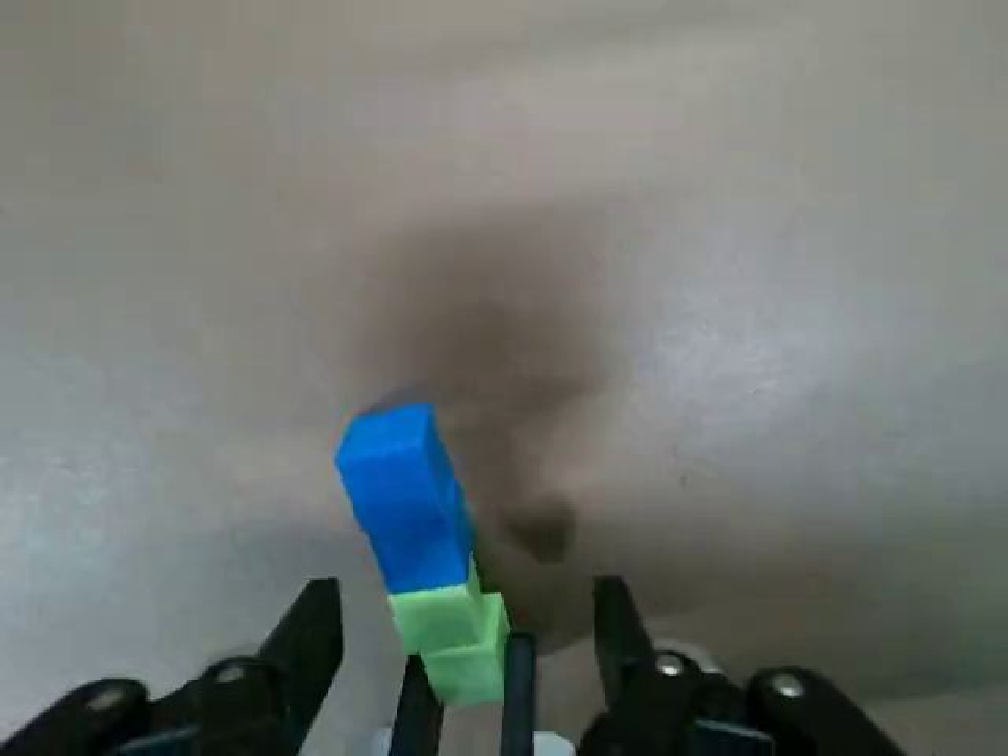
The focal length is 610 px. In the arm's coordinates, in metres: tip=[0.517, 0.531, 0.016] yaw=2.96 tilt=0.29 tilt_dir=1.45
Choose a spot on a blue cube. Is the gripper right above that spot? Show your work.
Blue cube: at (407, 498)
Going straight down, the gripper lands at: (472, 594)
Offset right in the picture ≈ -0.012 m
Offset up in the picture ≈ 0.042 m
Picture right, in the arm's axes = (cos(yaw), sin(yaw)) = (cos(2.96), sin(2.96)) = (-0.984, 0.181)
Picture up, in the arm's axes = (-sin(yaw), cos(yaw)) = (-0.181, -0.984)
Move = offset right × picture right + offset up × picture up = -0.012 × (-0.984, 0.181) + 0.042 × (-0.181, -0.984) = (0.004, -0.044) m
New position = tip + move = (0.517, 0.531) + (0.004, -0.044) = (0.521, 0.487) m
Distance to move = √(0.004² + (-0.044)²) = 0.044 m
Lined up (within 0.02 m)? 0.044 ≥ 0.02, so no
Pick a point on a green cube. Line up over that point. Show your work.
Green cube: at (455, 643)
Going straight down, the gripper lands at: (472, 594)
Offset right in the picture ≈ -0.003 m
Offset up in the picture ≈ 0.005 m (measured parallel to the ground, though from here the point appears below the landing spot)
Picture right, in the arm's axes = (cos(yaw), sin(yaw)) = (cos(2.96), sin(2.96)) = (-0.984, 0.181)
Picture up, in the arm's axes = (-sin(yaw), cos(yaw)) = (-0.181, -0.984)
Move = offset right × picture right + offset up × picture up = -0.003 × (-0.984, 0.181) + 0.005 × (-0.181, -0.984) = (0.002, -0.005) m
New position = tip + move = (0.517, 0.531) + (0.002, -0.005) = (0.519, 0.526) m
Distance to move = √(0.002² + (-0.005)²) = 0.005 m
Lined up already (within 0.02 m)? 0.005 < 0.02, so yes
